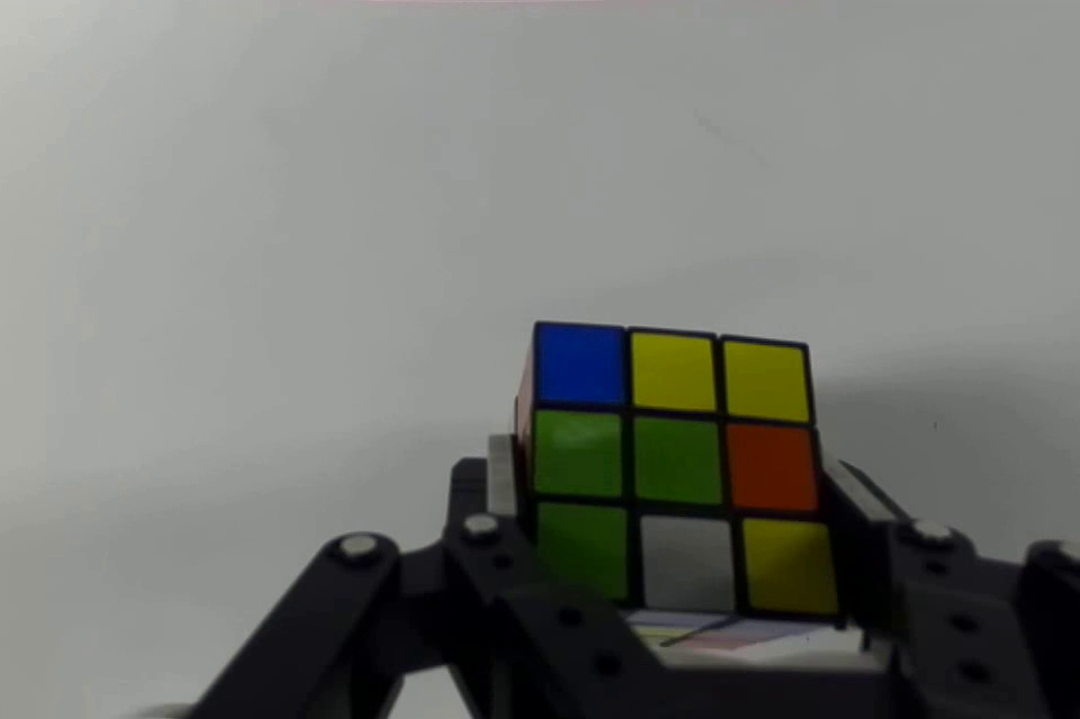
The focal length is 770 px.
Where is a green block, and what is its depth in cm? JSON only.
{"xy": [678, 445], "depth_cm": 14.9}
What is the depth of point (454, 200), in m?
0.248
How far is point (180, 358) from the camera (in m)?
0.293
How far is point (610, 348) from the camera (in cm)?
15.7
